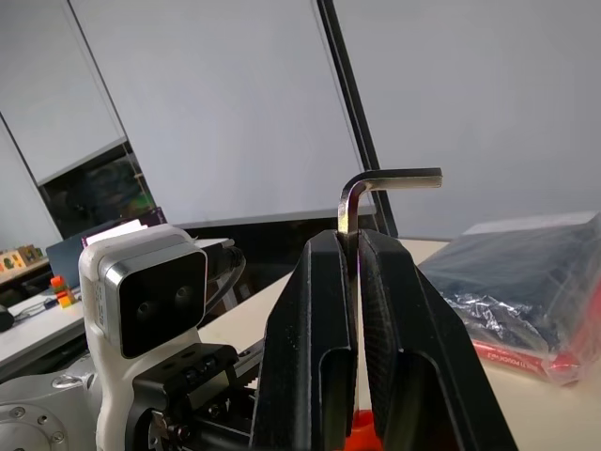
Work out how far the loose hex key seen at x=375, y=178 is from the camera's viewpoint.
Around 0.100 m
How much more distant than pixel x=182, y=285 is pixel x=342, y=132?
Around 0.772 m
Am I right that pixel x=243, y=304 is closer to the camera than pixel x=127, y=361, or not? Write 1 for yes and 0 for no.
0
